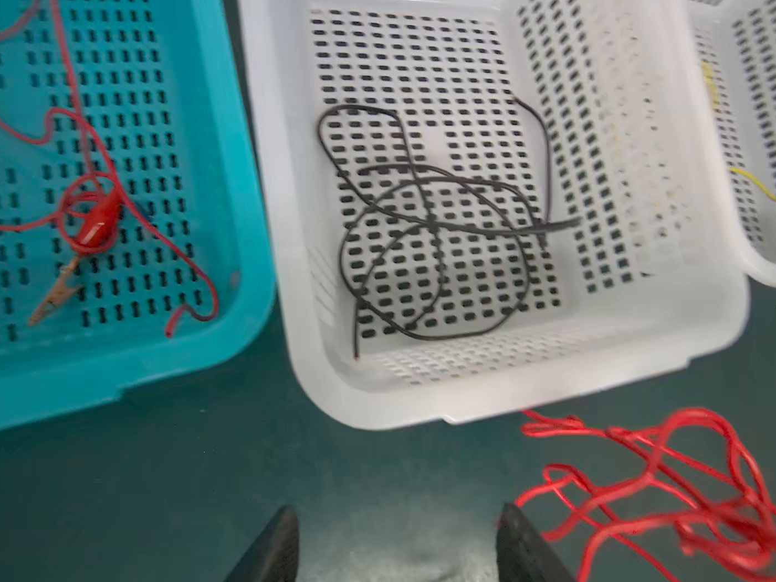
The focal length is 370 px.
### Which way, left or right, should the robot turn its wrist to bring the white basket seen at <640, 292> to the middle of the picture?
right

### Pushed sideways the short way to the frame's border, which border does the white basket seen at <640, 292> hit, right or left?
right

